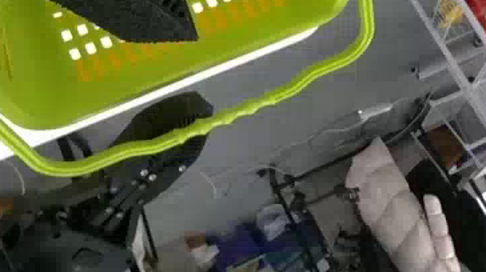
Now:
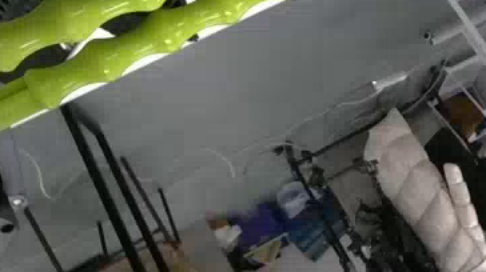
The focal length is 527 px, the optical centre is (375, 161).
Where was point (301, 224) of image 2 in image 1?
[279, 247]
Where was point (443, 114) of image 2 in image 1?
[426, 145]
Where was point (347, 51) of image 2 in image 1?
[336, 80]
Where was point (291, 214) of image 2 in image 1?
[270, 236]
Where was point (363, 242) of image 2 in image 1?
[341, 268]
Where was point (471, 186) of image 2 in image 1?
[450, 218]
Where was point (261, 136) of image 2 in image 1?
[245, 158]
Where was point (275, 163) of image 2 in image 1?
[258, 185]
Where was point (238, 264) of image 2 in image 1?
out of view
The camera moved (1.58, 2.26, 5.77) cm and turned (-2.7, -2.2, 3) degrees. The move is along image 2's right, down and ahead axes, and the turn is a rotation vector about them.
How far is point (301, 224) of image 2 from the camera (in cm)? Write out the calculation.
Same point in image 1: (279, 247)
Lens distortion: small
Corrected for the turn = (279, 247) rotated by (2.7, 2.2, -3) degrees = (304, 226)
Disparity in x = 304 − 301 = 3 px, too small to triangulate
Depth ≈ 414.7 cm
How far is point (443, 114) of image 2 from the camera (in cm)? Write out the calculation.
Same point in image 1: (426, 145)
Lens distortion: small
Corrected for the turn = (426, 145) rotated by (2.7, 2.2, -3) degrees = (445, 117)
Disparity in y = 117 − 114 = 3 px, too small to triangulate
Depth ≈ 396.0 cm
